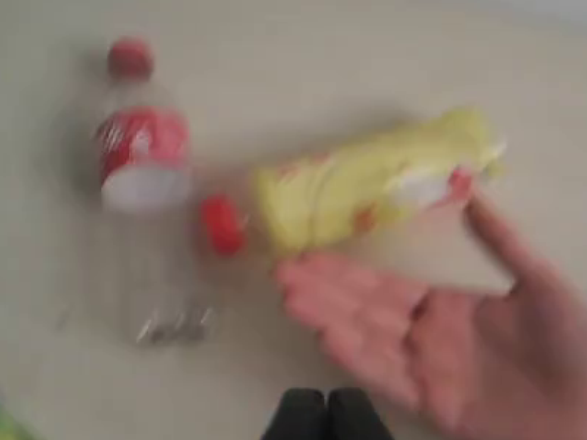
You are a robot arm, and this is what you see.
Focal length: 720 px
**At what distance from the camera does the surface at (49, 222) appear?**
511 mm

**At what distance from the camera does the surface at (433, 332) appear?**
355 mm

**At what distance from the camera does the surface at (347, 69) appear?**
562 mm

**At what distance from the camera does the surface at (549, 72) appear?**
546 mm

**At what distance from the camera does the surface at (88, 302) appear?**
477 mm

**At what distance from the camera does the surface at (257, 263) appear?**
479 mm

